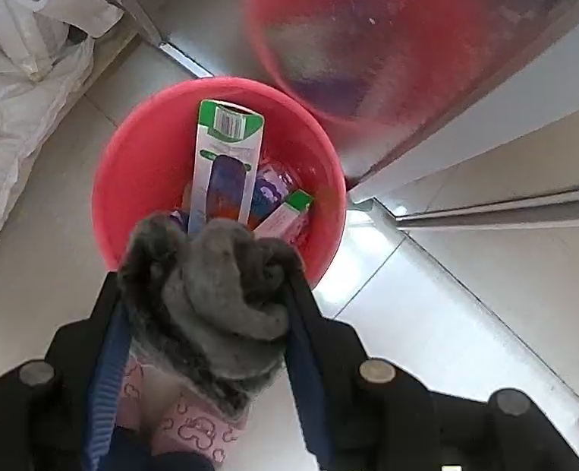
[INFO] camera depth of the point at (460, 361): 625 millimetres.
[INFO] sensor-to-point at (182, 314) distance: 102 millimetres.
[INFO] camera-nearest of the point at (9, 2) and the point at (256, 263): The point at (256, 263).
[INFO] the point at (520, 375) depth beyond the point at (80, 35): 179 millimetres.
